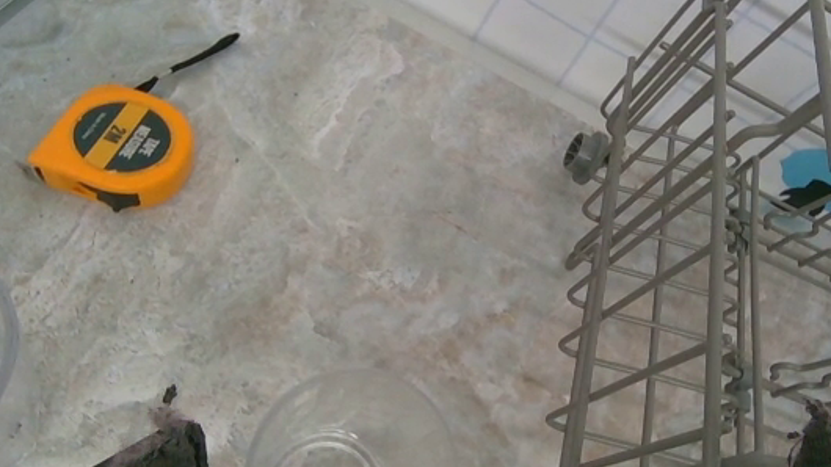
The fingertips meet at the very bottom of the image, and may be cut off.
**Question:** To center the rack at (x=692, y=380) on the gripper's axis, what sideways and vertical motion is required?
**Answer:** 0.119 m right; 0.175 m down

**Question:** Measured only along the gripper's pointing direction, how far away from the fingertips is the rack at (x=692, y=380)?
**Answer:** 0.224 m

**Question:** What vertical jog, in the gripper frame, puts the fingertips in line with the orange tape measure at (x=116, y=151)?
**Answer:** 0.022 m down

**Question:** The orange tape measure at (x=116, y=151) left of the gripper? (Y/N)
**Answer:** Y

